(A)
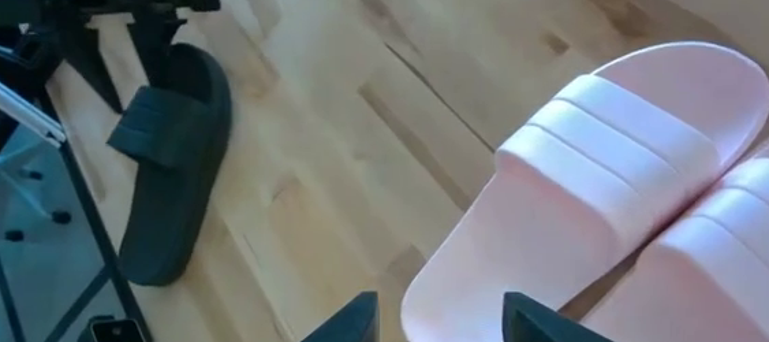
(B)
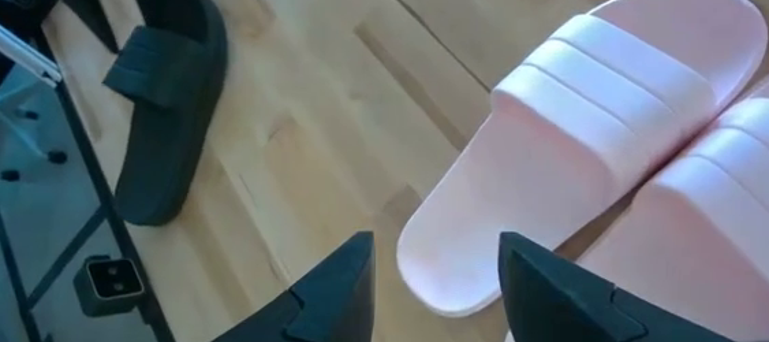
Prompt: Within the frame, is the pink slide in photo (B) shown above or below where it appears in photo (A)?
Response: Above

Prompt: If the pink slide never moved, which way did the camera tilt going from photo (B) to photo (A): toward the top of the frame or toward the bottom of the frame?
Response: Toward the top of the frame

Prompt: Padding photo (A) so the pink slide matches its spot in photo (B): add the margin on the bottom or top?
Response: Bottom

